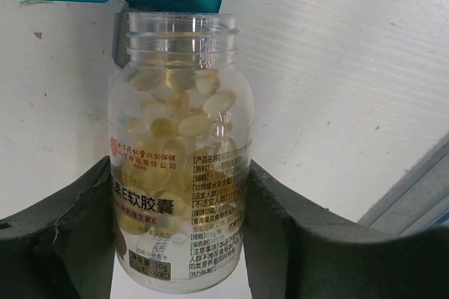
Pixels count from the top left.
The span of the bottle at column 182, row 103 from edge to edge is 5 cm.
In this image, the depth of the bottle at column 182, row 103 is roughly 9 cm.
